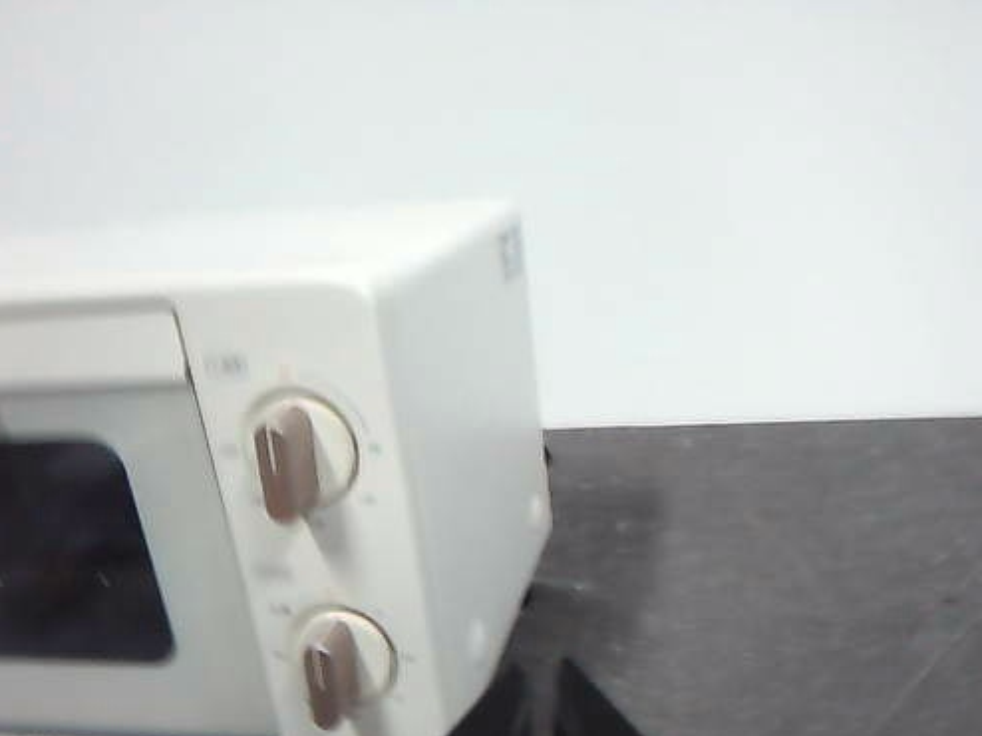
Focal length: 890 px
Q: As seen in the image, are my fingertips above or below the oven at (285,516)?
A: Below.
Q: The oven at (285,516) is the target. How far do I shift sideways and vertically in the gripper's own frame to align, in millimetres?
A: Left by 76 millimetres; down by 37 millimetres.
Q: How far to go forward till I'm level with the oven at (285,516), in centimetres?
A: 14.1 centimetres.
